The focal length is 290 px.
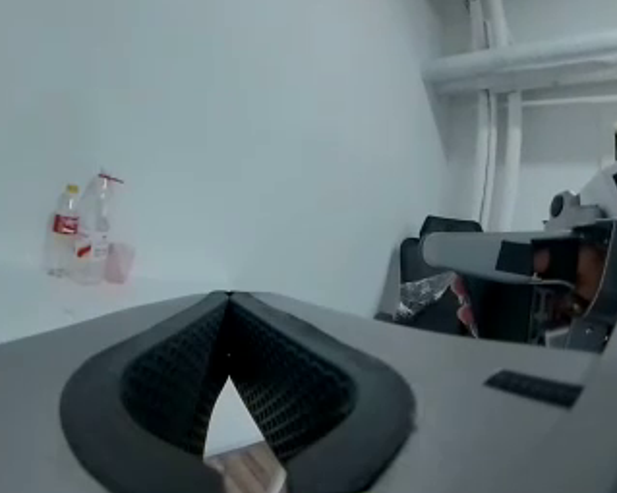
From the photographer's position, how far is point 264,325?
100mm

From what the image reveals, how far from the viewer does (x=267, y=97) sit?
929 mm

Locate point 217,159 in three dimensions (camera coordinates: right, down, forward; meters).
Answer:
(-0.282, -0.268, 0.863)

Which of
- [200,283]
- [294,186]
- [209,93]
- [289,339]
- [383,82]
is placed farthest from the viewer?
[383,82]

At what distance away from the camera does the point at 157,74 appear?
641mm

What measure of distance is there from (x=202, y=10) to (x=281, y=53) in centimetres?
34.6

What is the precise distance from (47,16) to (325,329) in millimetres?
901

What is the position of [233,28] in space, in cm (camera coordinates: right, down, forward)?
(-21.8, -71.0, 75.3)

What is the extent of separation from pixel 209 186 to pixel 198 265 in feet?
0.872

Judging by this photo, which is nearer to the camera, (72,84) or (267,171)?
(72,84)

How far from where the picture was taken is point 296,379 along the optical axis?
8.7cm

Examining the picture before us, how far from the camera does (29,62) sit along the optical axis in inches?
15.61

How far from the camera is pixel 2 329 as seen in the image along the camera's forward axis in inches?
13.77

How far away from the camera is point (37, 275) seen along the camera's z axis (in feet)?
1.814

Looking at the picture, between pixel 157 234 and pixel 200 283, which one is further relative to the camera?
pixel 200 283

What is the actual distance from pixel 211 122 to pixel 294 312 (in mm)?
857

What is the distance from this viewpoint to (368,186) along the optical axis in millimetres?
1481

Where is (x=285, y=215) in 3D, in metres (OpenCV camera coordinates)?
(-0.086, -0.116, 1.130)

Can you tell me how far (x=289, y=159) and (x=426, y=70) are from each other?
4.486 feet

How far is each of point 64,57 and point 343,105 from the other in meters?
1.108

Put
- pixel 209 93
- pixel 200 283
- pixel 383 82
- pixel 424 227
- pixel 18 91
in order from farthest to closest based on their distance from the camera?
pixel 424 227, pixel 383 82, pixel 200 283, pixel 209 93, pixel 18 91

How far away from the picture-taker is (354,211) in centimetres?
144.6

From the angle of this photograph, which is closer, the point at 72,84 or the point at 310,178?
the point at 72,84
